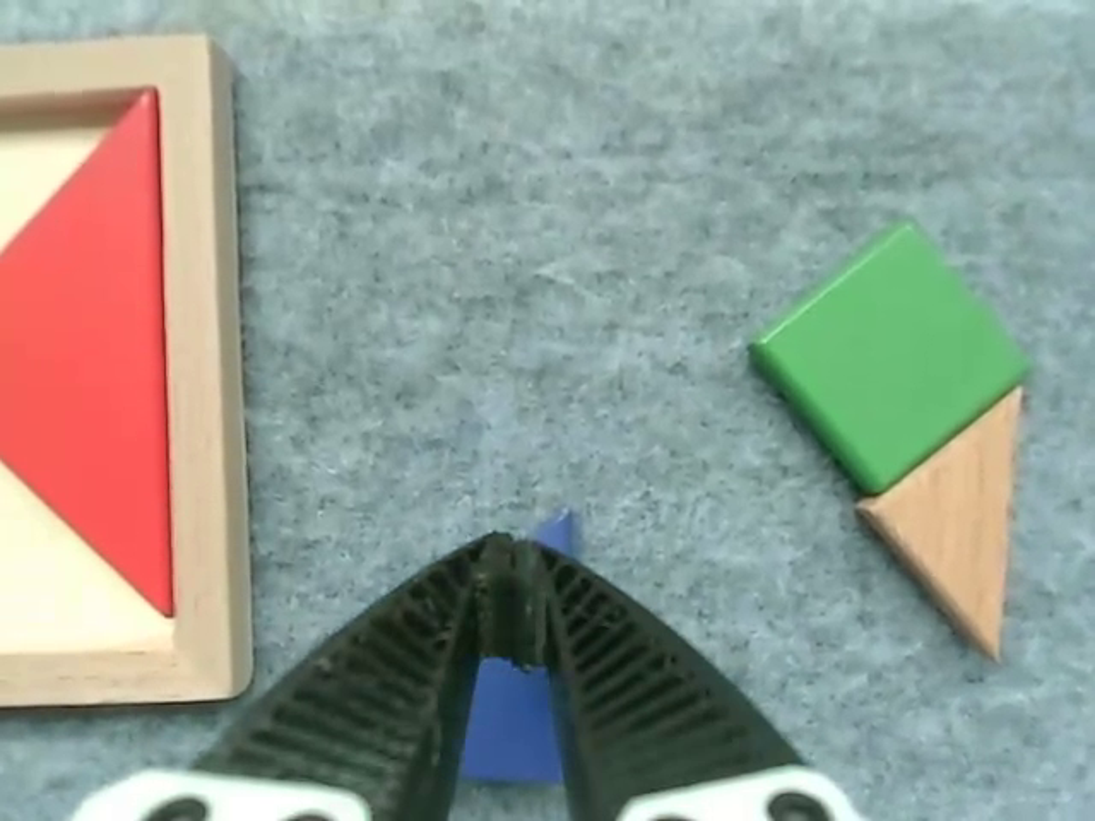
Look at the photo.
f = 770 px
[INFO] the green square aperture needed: 3.6 centimetres
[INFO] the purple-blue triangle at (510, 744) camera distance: 13.3 centimetres
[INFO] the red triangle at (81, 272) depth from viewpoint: 13.8 centimetres
